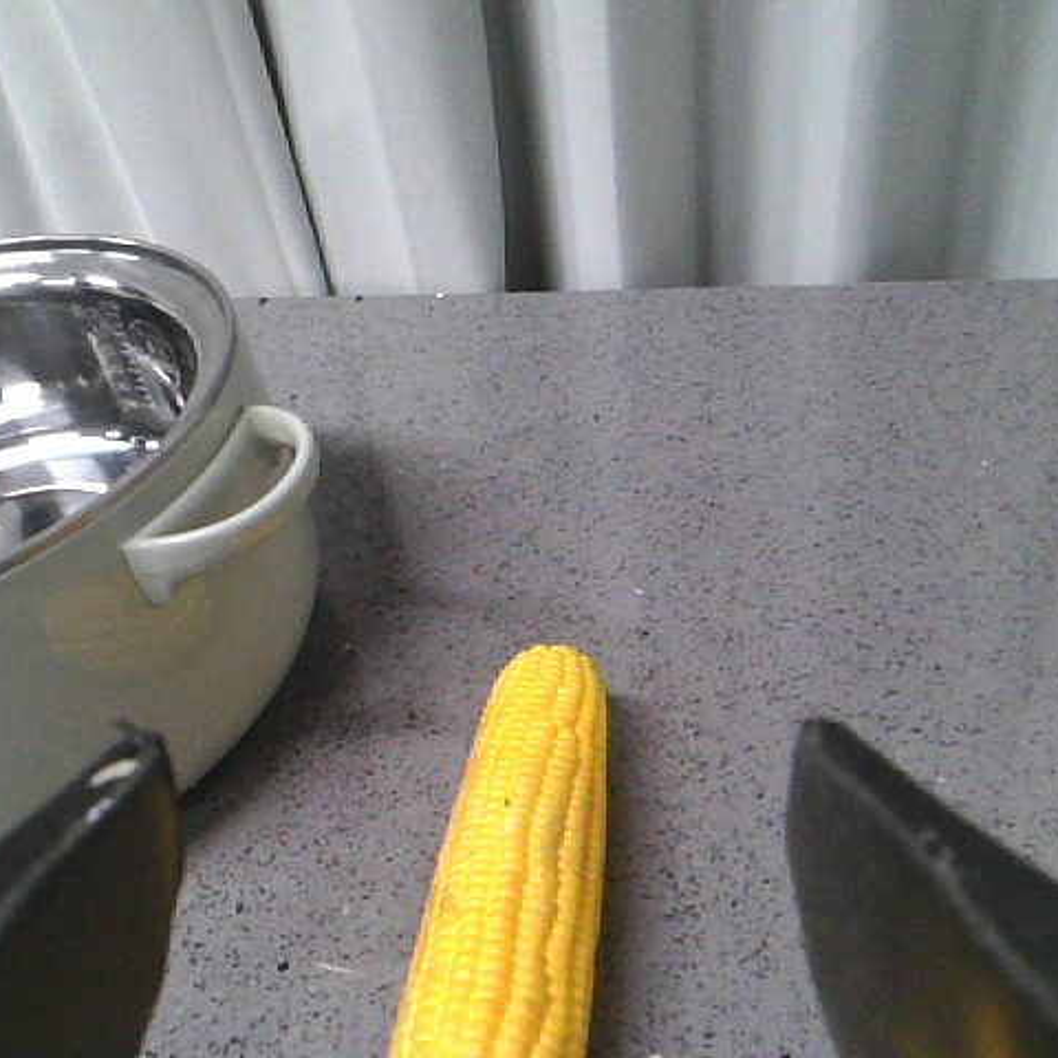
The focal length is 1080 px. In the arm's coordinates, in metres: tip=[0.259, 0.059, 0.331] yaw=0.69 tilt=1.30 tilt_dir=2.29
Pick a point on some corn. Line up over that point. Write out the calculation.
Corn: pixel (505, 948)
Going straight down, the gripper lands: below the image
Gap right in the image ≈ -0.013 m
Gap up in the image ≈ 0.083 m
Image right, in the arm's axes = (cos(yaw), sin(yaw)) = (cos(0.69), sin(0.69)) = (0.771, 0.637)
Image up, in the arm's axes = (-sin(yaw), cos(yaw)) = (-0.637, 0.771)
Move = gap right * image right + gap up * image up = -0.013 * (0.771, 0.637) + 0.083 * (-0.637, 0.771) = (-0.063, 0.056) m
New position = tip + move = (0.259, 0.059) + (-0.063, 0.056) = (0.196, 0.115) m
Length of the move = sqrt((-0.063)^2 + 0.056^2) = 0.084 m
Lined up to begin with (within 0.02 m)? 0.084 >= 0.02, so no
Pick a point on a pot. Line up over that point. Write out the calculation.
Pot: pixel (40, 541)
Going straight down, the gripper lands: below the image
Gap right in the image ≈ -0.125 m
Gap up in the image ≈ 0.158 m
Image right, in the arm's axes = (cos(yaw), sin(yaw)) = (cos(0.69), sin(0.69)) = (0.771, 0.637)
Image up, in the arm's axes = (-sin(yaw), cos(yaw)) = (-0.637, 0.771)
Move = gap right * image right + gap up * image up = -0.125 * (0.771, 0.637) + 0.158 * (-0.637, 0.771) = (-0.197, 0.042) m
New position = tip + move = (0.259, 0.059) + (-0.197, 0.042) = (0.062, 0.101) m
Length of the move = sqrt((-0.197)^2 + 0.042^2) = 0.201 m
Lined up to begin with (within 0.02 m)? 0.201 >= 0.02, so no
